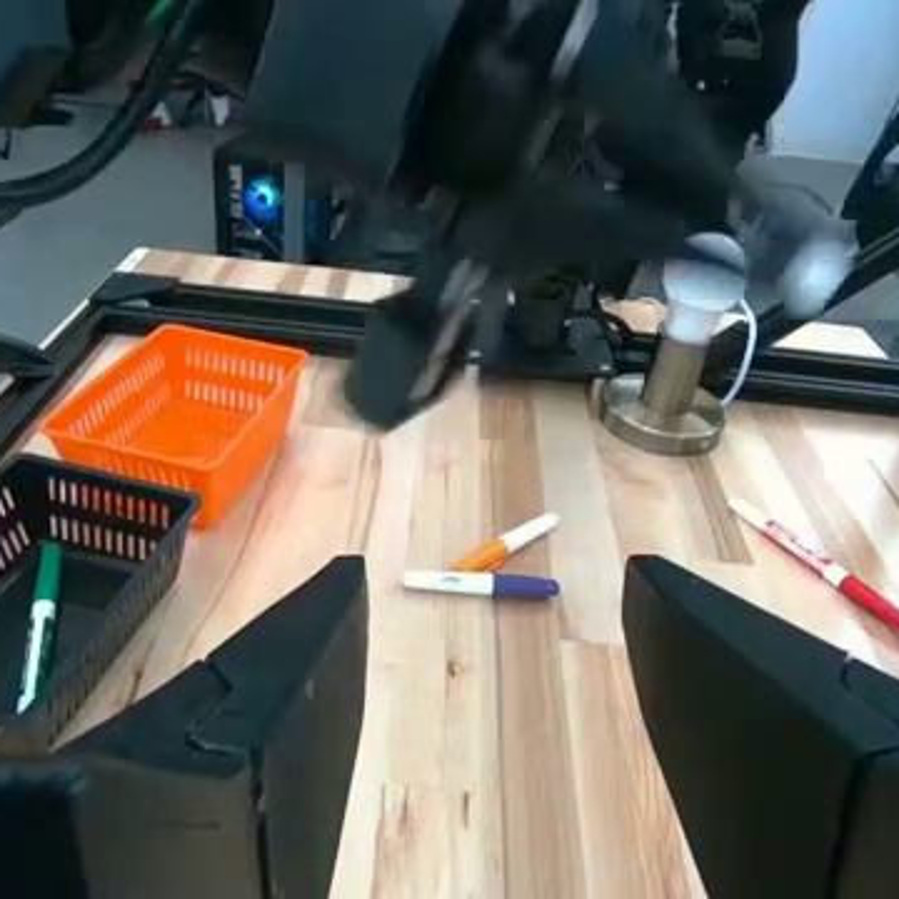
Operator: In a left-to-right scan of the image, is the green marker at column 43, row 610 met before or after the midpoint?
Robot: before
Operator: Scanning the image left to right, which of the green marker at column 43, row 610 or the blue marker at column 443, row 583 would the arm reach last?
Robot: the blue marker
